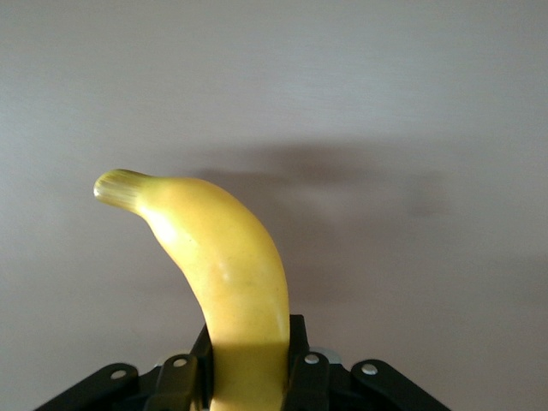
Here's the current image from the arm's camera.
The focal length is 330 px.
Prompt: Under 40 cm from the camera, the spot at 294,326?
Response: yes

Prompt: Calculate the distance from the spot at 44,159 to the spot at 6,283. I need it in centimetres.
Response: about 11.3 cm

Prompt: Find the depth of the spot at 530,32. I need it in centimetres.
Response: about 18.6 cm

